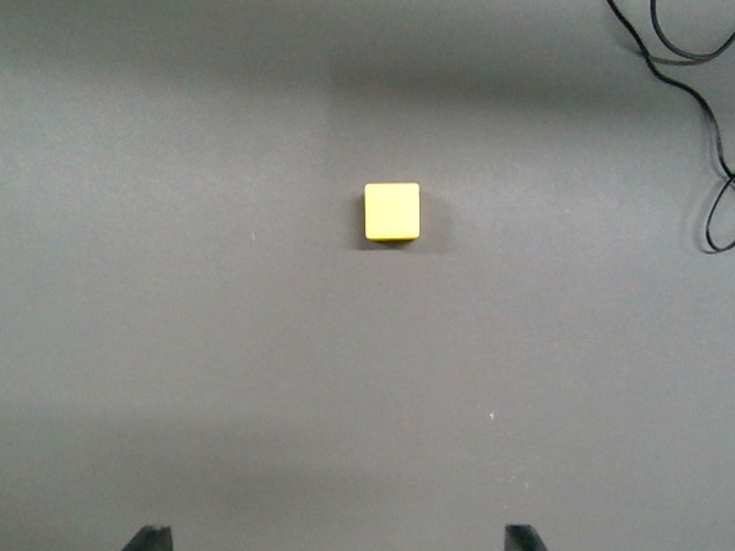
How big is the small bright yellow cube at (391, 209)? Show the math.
Real size ~ 5.2 cm
Edge pixels: (391, 183), (391, 240)
Size in pixels = 240 - 183 = 57 px
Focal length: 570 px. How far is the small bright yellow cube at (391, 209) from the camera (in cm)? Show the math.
Depth = focal length * real size / size in pixels = 570 * 5.2 / 57 = 52.0 cm
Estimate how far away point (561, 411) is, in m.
0.59
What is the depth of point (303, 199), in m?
0.57
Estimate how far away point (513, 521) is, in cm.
60.7
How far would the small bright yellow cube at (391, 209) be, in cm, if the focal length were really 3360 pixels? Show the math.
Depth = focal length * real size / size in pixels = 3360 * 5.2 / 57 = 306.5 cm
